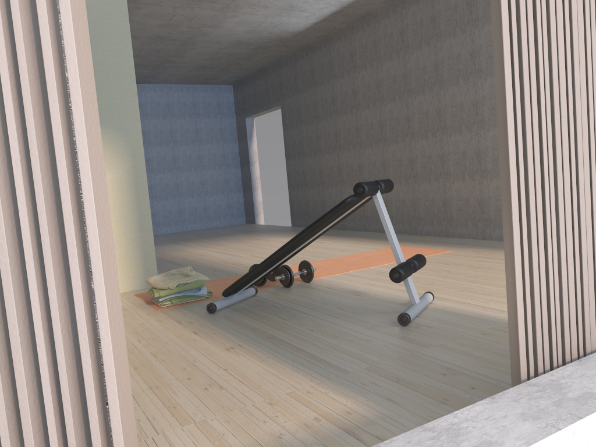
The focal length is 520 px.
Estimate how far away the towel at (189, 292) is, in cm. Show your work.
Edge pixels: (154, 300), (206, 287)
Real size ≈ 38.8 cm
Apparent size = √((206 − 154)² + (300 − 287)²) = 54 px
Depth = focal length × real size / apparent size = 520 × 38.8 / 54 = 373.6 cm
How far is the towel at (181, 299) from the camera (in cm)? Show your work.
Edge pixels: (156, 304), (212, 293)
Real size ≈ 41.5 cm
Apparent size = √((212 − 156)² + (304 − 293)²) = 57 px
Depth = focal length × real size / apparent size = 520 × 41.5 / 57 = 378.6 cm
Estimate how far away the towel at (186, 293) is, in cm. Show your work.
Edge pixels: (154, 301), (206, 288)
Real size ≈ 39.1 cm
Apparent size = √((206 − 154)² + (301 − 288)²) = 54 px
Depth = focal length × real size / apparent size = 520 × 39.1 / 54 = 376.5 cm
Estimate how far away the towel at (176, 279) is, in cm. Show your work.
Edge pixels: (146, 280), (207, 278)
Real size ≈ 44.7 cm
Apparent size = √((207 − 146)² + (280 − 278)²) = 61 px
Depth = focal length × real size / apparent size = 520 × 44.7 / 61 = 381.0 cm
